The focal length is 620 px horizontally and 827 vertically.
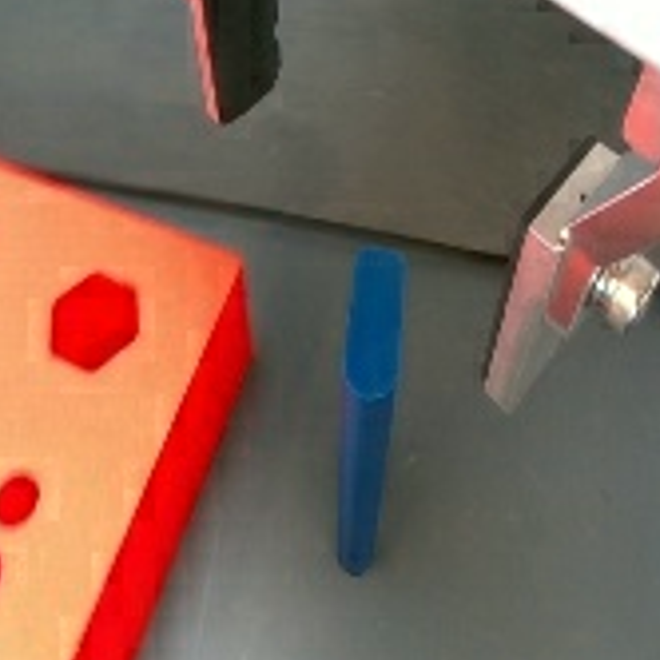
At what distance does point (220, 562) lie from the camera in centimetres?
24.5

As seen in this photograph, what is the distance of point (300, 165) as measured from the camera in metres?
0.312

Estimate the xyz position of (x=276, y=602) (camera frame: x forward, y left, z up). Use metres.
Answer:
(0.238, 0.021, -0.079)

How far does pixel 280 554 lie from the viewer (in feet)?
0.809

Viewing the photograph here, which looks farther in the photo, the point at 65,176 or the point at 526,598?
the point at 65,176

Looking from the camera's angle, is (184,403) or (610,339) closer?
(184,403)

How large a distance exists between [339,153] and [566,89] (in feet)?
0.361

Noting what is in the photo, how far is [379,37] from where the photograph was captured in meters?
0.297

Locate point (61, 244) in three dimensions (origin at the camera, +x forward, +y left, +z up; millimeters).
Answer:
(251, 109, 26)

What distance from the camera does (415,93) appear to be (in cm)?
30.0

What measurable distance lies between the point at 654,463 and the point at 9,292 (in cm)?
27.2

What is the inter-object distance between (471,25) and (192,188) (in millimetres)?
150

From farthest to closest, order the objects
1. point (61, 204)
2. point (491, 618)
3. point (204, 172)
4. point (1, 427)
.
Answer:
point (204, 172)
point (61, 204)
point (491, 618)
point (1, 427)

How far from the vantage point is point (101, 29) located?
1.028 feet

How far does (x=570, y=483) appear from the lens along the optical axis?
262mm

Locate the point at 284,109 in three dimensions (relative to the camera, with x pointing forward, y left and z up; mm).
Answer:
(309, 23, 82)

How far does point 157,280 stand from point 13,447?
0.224 feet

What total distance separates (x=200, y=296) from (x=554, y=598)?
0.163 meters

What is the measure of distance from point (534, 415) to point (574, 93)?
0.380ft

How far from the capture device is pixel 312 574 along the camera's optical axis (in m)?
0.243

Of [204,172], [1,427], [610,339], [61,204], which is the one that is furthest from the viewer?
[204,172]

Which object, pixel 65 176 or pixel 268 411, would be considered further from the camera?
pixel 65 176

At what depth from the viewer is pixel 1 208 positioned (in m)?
0.260
